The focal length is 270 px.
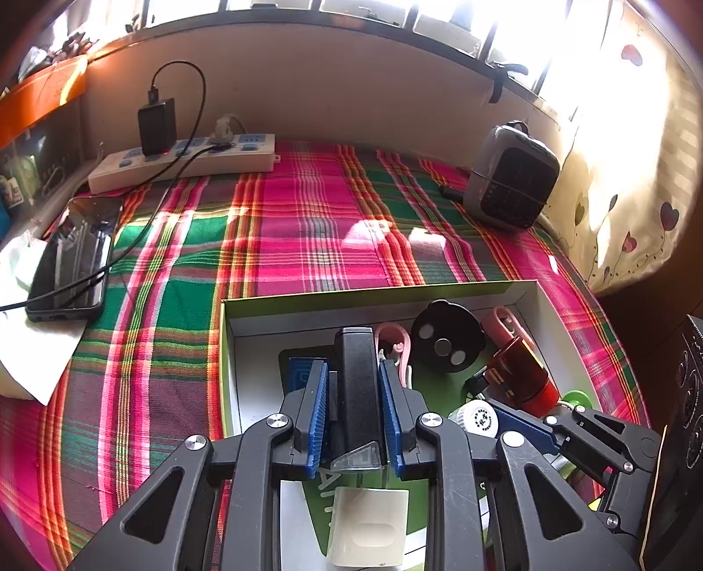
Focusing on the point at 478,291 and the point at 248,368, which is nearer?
the point at 248,368

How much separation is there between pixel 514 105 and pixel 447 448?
21.51 inches

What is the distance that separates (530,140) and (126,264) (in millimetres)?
427

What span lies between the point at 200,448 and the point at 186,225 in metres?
0.199

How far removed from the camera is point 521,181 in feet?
0.842

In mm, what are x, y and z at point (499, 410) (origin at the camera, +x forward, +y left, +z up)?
(129, -85, -64)

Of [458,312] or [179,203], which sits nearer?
[458,312]

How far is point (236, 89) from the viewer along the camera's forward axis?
10.97 inches

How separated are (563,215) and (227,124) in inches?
25.29

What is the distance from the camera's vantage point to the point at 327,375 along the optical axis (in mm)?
112

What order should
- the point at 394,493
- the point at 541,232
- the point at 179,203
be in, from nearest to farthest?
the point at 394,493
the point at 179,203
the point at 541,232

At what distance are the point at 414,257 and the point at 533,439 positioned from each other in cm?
17.3

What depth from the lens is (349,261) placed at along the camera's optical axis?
21.0 centimetres

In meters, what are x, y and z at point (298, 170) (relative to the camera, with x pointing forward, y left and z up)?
(0.291, 0.061, 0.151)

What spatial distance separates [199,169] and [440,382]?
313 mm

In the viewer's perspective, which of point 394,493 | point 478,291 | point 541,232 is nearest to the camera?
point 394,493

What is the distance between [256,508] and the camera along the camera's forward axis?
0.044 meters

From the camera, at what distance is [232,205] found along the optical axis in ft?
0.735

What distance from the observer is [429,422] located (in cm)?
7.6

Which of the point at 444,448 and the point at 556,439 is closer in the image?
the point at 444,448

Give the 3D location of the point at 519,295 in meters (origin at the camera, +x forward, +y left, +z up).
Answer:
(0.208, -0.150, 0.002)

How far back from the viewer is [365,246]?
22.5cm

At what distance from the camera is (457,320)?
153 millimetres
